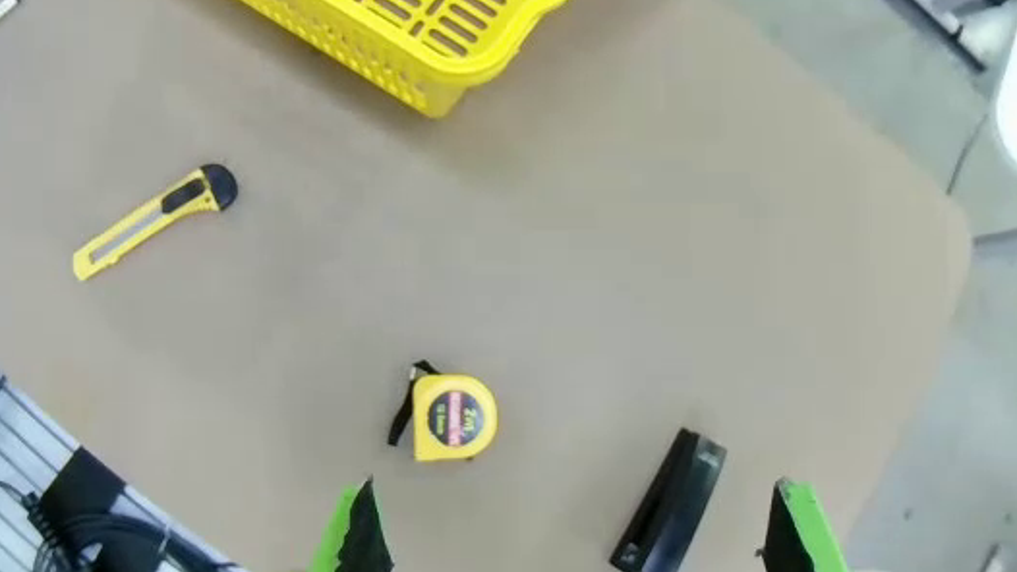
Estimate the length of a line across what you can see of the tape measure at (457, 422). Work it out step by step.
Actual span ≈ 6.8 cm
Edge pixels: (403, 403), (494, 435)
Span in the image = √((494 - 403)² + (435 - 403)²) = 96 px
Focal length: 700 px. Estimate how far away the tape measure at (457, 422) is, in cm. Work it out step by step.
Distance from the camera = focal length · actual span / span in the image = 700 · 6.8 / 96 = 49.6 cm
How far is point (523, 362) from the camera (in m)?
0.509
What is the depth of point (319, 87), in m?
0.495
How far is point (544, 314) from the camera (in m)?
0.516
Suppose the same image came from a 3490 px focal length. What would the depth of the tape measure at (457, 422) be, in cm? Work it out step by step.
Distance from the camera = focal length · actual span / span in the image = 3490 · 6.8 / 96 = 247.2 cm
